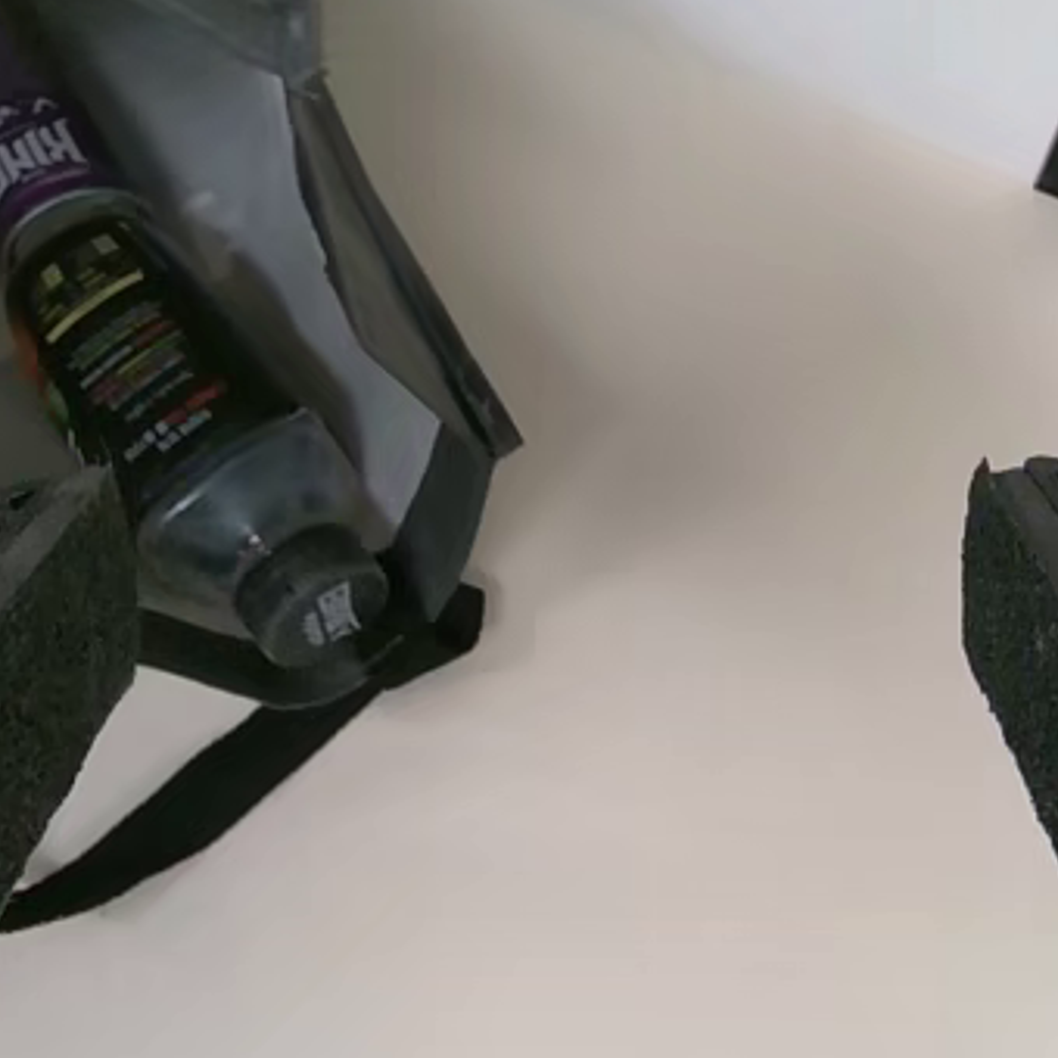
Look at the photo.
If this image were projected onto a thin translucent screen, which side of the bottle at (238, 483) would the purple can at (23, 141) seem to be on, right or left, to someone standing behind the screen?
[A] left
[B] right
B
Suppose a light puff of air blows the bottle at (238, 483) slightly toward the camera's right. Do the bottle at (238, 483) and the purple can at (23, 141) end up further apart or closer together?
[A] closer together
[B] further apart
B
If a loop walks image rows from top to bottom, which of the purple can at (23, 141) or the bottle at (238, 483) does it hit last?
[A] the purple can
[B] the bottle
B
